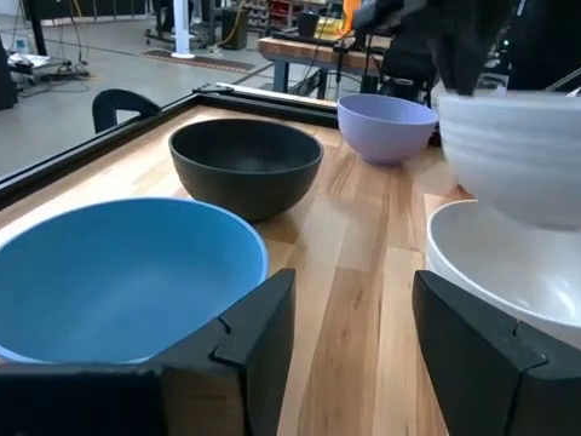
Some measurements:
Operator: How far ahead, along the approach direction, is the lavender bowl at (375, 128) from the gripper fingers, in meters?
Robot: 0.43 meters in the pointing direction.
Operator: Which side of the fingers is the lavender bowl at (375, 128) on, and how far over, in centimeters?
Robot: From here, 5 centimeters right.
